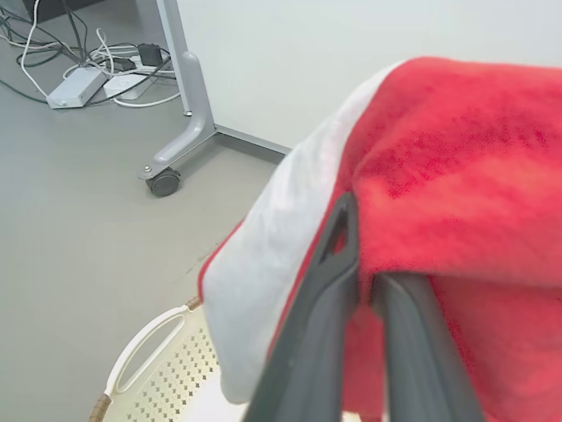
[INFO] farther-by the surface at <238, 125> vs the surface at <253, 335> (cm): 75.9
